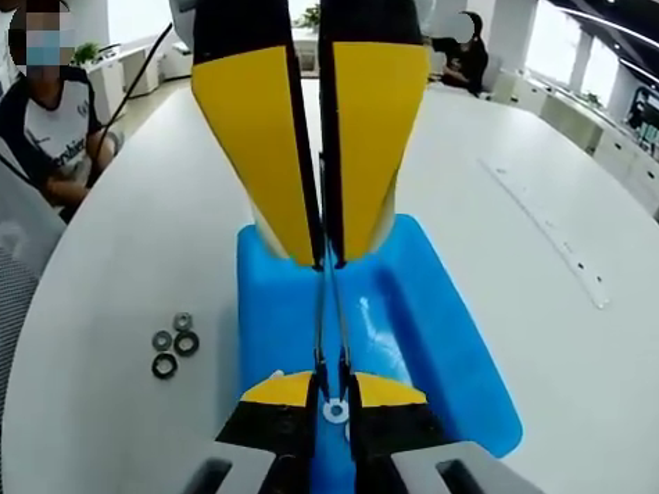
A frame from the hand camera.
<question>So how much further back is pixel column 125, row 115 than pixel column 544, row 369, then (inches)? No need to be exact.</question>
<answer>94 inches.</answer>
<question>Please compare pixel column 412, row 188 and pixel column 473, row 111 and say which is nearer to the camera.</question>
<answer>Pixel column 412, row 188.</answer>
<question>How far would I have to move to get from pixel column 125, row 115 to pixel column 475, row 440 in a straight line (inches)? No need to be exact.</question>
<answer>151 inches.</answer>
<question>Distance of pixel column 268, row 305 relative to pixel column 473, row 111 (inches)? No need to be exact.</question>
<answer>28 inches.</answer>
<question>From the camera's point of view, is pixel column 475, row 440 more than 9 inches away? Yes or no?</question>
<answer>No.</answer>
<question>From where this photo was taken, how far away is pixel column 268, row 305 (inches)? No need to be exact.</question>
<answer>8 inches.</answer>
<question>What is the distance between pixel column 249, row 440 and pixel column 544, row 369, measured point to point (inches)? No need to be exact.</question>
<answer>9 inches.</answer>
